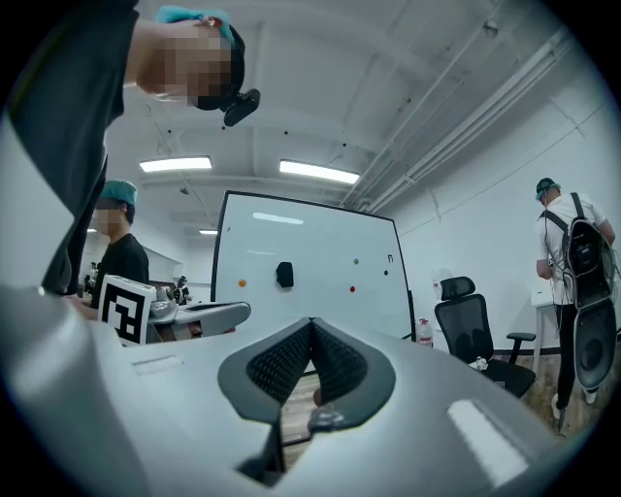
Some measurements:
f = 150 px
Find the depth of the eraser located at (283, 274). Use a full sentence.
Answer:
From the lens, the eraser located at (283, 274) is about 2 feet away.
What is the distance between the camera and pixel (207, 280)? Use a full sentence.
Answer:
From the viewpoint of this photo, pixel (207, 280) is 14 feet away.
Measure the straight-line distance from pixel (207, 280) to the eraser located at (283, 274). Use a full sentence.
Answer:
Taking depth into account, pixel (207, 280) and the eraser located at (283, 274) are 17 feet apart.
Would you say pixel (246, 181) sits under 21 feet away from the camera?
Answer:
Yes
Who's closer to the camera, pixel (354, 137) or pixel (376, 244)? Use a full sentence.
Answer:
Measured from the camera, the closer of pixel (354, 137) and pixel (376, 244) is pixel (376, 244).
